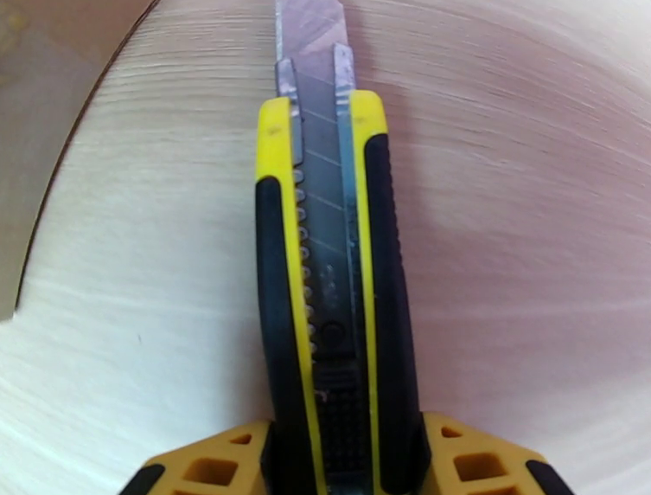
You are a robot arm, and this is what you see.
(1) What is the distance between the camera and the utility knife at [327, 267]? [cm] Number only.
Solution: 7.8
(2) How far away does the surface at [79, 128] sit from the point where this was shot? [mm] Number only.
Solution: 90
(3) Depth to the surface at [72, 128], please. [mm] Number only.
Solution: 88
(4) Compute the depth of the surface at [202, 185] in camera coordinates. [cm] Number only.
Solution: 9.3
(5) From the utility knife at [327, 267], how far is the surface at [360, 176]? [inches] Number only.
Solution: 0.8
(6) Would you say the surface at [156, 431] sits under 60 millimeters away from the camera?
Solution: No.
